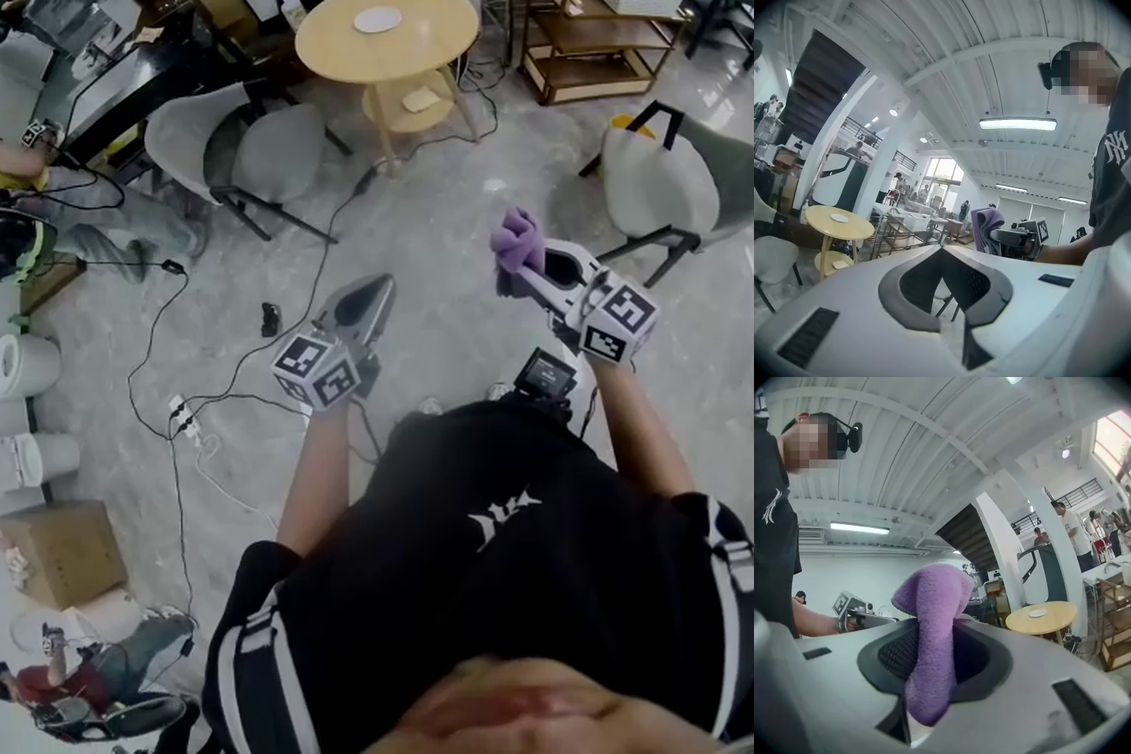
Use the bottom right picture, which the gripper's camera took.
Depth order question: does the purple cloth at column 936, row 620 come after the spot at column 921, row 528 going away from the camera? No.
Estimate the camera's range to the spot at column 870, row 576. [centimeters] Roughly 298.6 cm.
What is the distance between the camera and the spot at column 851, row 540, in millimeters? Roughly 2574 mm.
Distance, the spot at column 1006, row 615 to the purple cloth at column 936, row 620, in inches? Roughly 76.5 in.
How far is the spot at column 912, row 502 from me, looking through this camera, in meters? Roughly 2.011 m.
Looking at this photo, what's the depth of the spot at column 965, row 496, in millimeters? Roughly 1847 mm.
